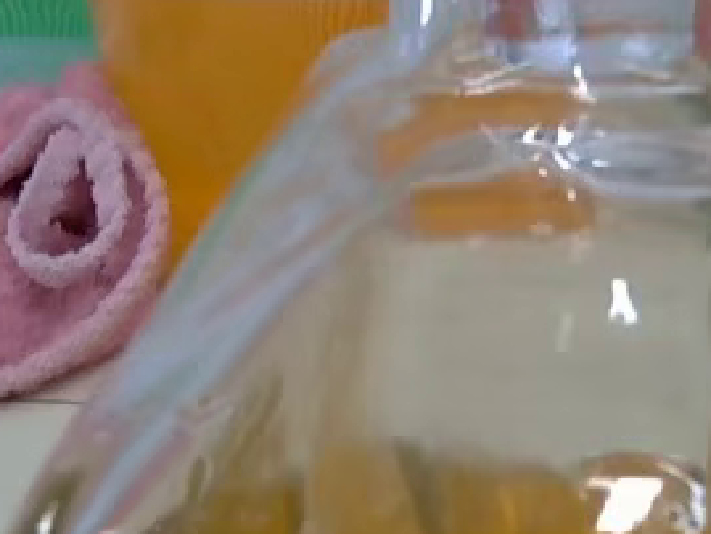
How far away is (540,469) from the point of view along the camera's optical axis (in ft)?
0.34

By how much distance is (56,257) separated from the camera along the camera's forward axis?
0.30m

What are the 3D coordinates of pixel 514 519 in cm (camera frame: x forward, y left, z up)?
(8.8, -1.4, -2.2)

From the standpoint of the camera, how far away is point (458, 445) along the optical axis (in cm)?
11.0

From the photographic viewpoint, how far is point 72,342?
0.28 meters

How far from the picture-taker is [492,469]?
10.3cm

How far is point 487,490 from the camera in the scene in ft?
0.32

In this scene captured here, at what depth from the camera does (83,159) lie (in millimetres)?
304

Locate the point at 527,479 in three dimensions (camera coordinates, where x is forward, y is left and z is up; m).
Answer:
(0.100, -0.017, -0.021)

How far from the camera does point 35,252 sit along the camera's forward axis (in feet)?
0.97

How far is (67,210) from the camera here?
0.30 m
